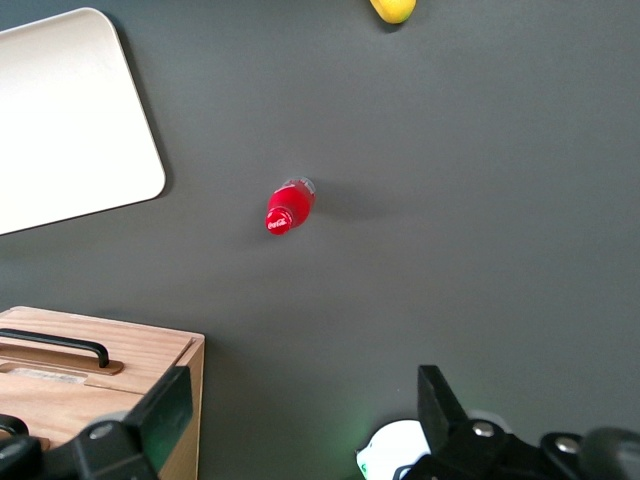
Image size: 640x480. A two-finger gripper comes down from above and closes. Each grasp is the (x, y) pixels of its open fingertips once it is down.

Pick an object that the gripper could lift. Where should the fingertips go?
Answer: [[281, 183], [297, 242]]

